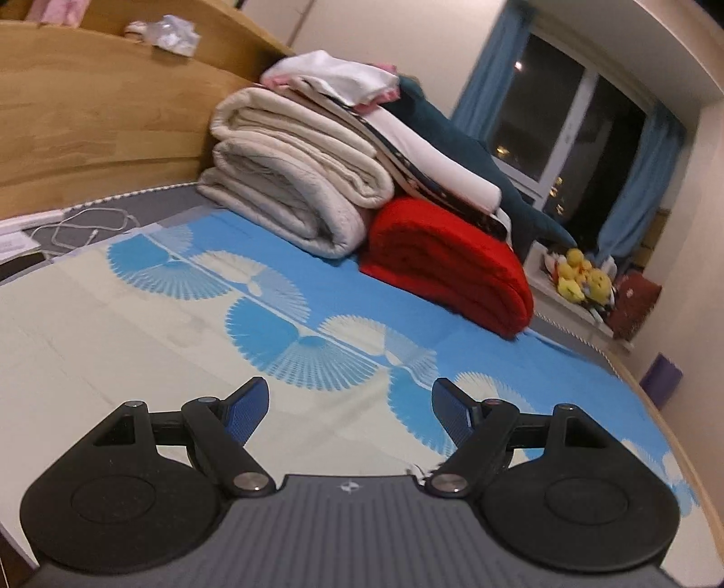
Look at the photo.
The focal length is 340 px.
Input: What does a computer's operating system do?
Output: It manages the computer's hardware and lets other programs run on it.
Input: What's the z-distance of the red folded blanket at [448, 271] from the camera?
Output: 941 mm
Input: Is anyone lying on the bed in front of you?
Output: No, nobody is.
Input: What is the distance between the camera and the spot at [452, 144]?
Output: 1006 mm
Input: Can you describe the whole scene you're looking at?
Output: I see a bed with a blue and cream patterned cover, with folded bedding piled up near its far side. Behind it is a dark window with blue curtains, and some yellow plush toys sit near the window. My two black gripper fingers are at the bottom of the view.
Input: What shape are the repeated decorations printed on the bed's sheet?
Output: Fan shapes.
